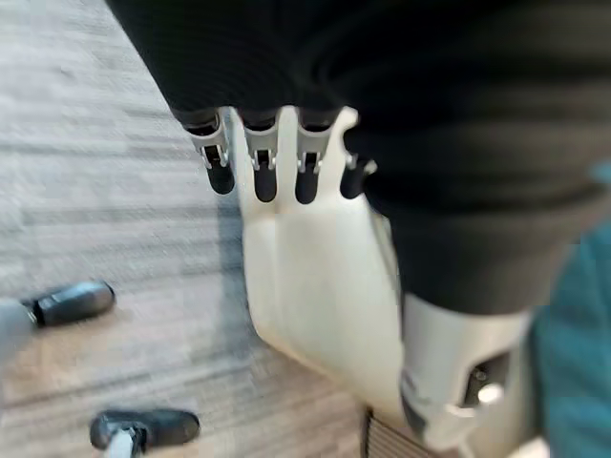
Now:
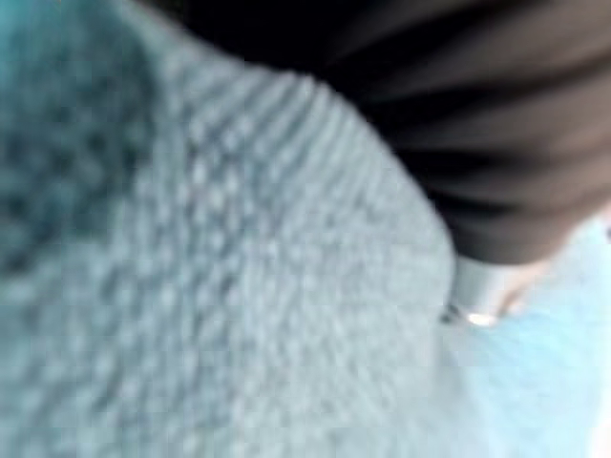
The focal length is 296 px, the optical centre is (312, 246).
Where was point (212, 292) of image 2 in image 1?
out of view
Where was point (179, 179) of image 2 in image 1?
out of view
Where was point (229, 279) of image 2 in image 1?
out of view
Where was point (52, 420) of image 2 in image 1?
out of view
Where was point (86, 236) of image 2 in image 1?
out of view
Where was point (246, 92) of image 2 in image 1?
out of view
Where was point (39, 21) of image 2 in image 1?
out of view
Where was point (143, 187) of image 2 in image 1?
out of view
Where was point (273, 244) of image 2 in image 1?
out of view
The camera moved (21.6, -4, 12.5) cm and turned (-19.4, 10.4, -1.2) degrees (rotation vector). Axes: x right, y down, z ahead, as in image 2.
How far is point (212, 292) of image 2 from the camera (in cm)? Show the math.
Match in image 1: out of view, so can't triangulate
Estimated depth ≈ 3.7 cm
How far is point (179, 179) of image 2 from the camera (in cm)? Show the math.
Match in image 1: out of view, so can't triangulate
Estimated depth ≈ 3.4 cm
